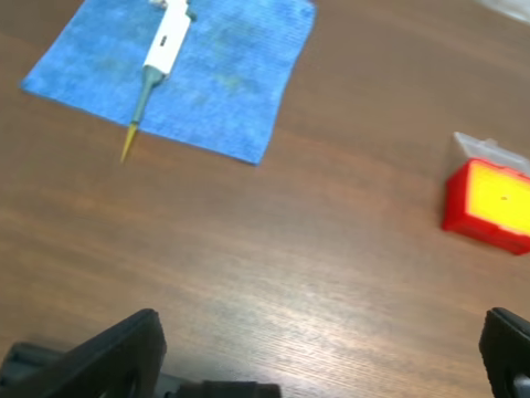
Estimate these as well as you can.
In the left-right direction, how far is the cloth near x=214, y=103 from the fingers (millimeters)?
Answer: left: 157 millimetres
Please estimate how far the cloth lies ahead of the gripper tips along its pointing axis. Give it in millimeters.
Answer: 398 millimetres
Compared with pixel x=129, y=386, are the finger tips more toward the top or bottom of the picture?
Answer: top
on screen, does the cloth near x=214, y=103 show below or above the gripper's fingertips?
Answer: above
